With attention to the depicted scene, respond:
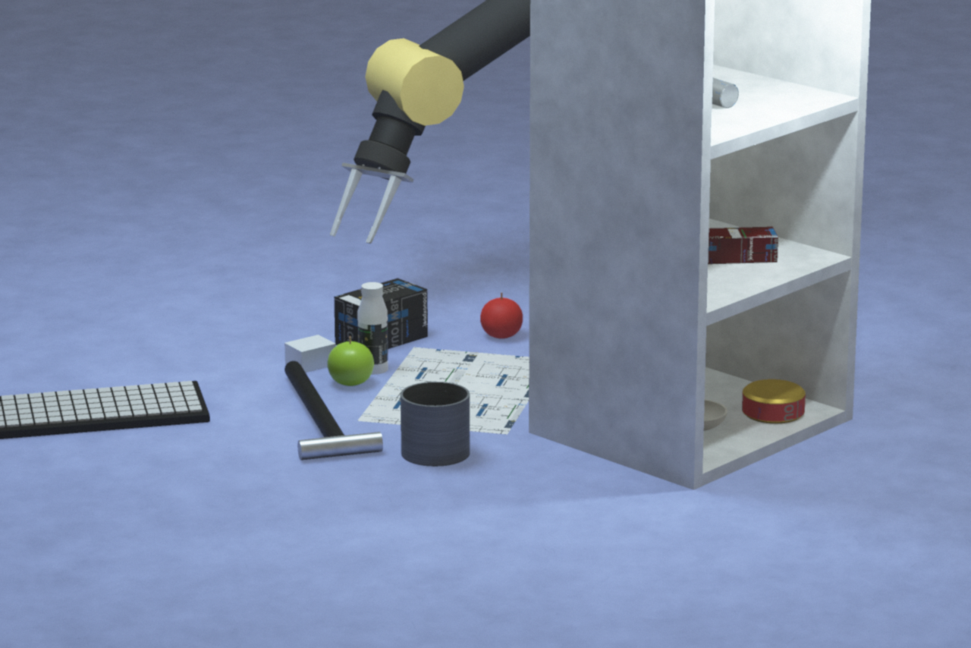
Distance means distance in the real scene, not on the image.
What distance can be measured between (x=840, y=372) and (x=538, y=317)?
42.7 centimetres

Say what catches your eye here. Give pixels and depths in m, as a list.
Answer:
- block (309, 352): 4.297 m
- box (399, 308): 4.386 m

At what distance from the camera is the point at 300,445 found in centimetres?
398.4

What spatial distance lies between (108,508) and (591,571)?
2.091 feet

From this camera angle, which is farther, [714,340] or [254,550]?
[714,340]

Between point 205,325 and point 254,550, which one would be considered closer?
point 254,550

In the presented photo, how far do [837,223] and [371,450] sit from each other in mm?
691

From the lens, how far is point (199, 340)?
14.531ft

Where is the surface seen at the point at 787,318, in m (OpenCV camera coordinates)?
(0.414, -0.008, 4.145)

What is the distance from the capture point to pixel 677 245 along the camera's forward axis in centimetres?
381.5

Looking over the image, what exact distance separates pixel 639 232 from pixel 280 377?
0.677 metres

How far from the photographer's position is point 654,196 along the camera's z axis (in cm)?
382.1

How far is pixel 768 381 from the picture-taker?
4123 millimetres

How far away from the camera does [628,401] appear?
394.3cm

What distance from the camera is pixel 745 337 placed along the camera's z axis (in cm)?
420.8

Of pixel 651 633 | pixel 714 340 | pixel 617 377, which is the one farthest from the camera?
pixel 714 340

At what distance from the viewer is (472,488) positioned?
3.908 m

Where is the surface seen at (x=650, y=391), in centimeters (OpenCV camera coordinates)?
(21.3, 8.7, 391.1)
